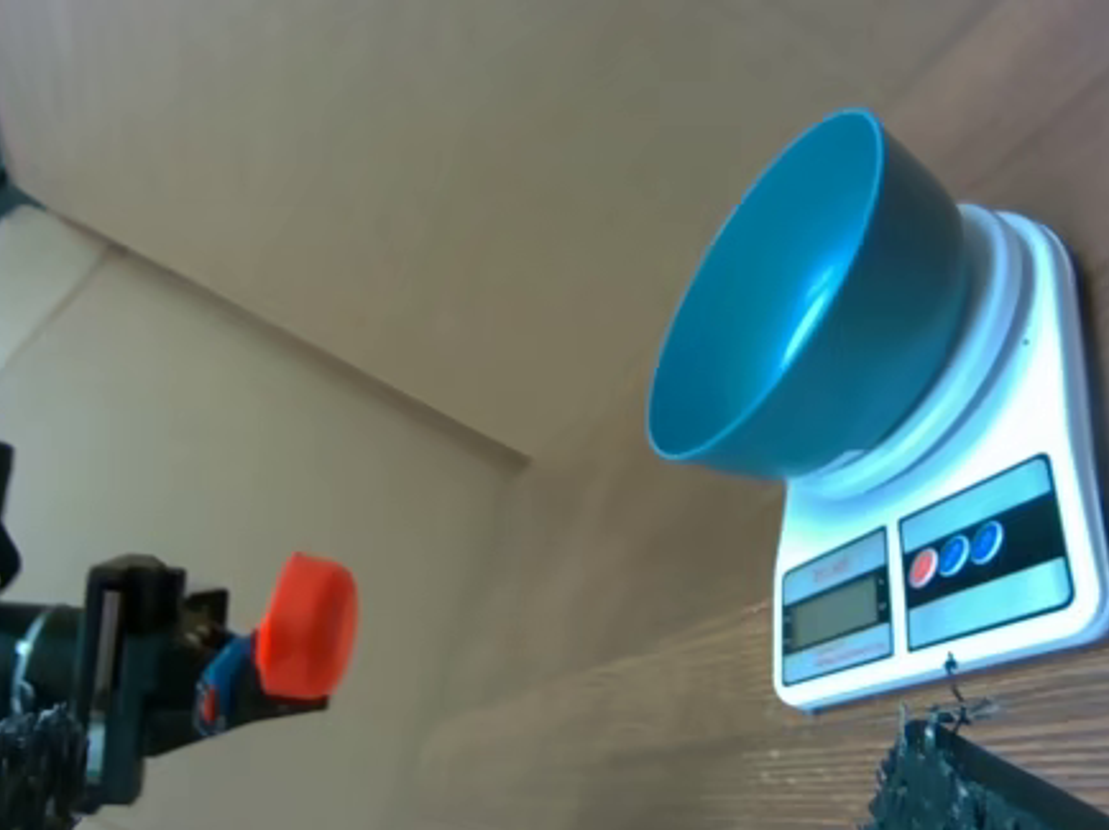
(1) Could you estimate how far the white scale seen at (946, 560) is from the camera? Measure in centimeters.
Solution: 30.3
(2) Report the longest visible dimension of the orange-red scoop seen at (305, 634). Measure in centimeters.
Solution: 5.9
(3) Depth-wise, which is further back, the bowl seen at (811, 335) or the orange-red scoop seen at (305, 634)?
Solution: orange-red scoop
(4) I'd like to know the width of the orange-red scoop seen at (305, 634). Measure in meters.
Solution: 0.039
